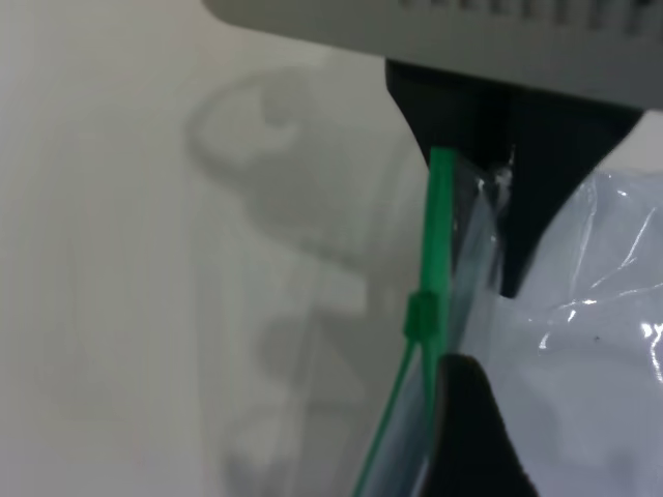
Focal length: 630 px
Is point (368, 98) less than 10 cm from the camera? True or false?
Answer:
false
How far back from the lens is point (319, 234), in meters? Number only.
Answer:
0.281
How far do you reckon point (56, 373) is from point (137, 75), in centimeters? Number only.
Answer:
14.1
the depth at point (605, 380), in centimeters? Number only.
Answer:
25.5
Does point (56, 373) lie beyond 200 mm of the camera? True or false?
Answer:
true
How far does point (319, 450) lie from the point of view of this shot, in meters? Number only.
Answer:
0.257
